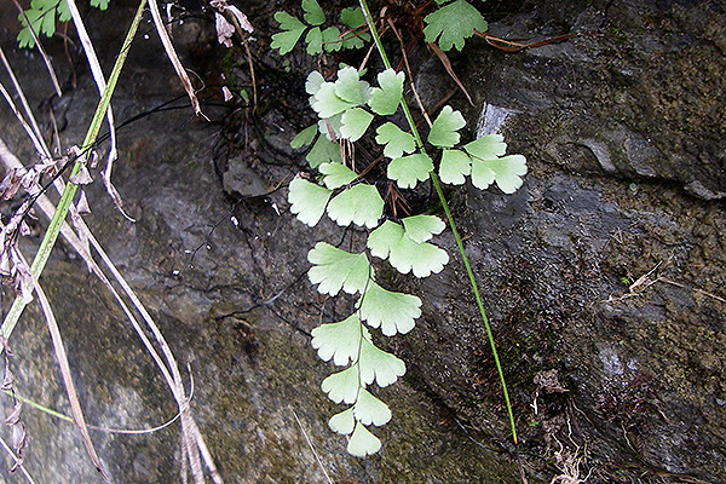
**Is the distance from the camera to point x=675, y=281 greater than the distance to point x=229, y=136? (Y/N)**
N.

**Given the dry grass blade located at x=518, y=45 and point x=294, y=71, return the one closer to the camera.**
The dry grass blade located at x=518, y=45.

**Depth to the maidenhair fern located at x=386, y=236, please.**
Approximately 28.7 cm.

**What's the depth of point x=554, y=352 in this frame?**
Approximately 30.1 cm.

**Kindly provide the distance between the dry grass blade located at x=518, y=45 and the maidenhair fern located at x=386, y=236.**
Approximately 9.1 cm.

